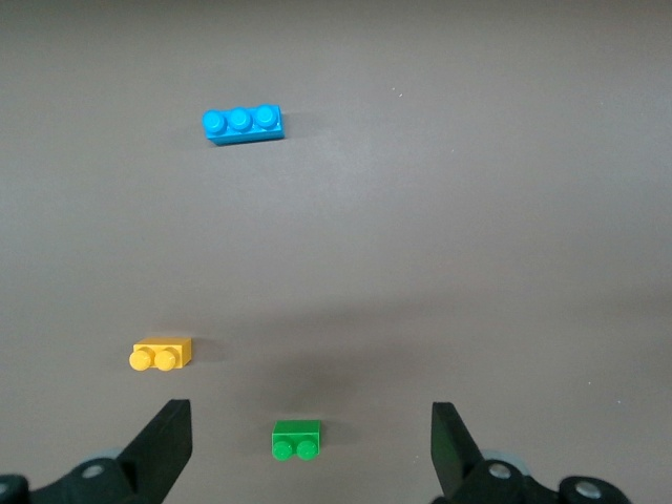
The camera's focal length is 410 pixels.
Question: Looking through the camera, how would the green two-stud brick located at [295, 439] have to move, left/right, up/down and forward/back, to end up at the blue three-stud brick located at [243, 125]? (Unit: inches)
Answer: left: 2.3, up: 15.7 and back: 1.6

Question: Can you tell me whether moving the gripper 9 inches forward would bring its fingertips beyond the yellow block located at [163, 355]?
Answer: no

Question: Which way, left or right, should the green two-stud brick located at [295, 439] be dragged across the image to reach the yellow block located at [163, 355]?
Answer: left

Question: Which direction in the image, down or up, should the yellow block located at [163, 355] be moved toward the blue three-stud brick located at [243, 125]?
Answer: up

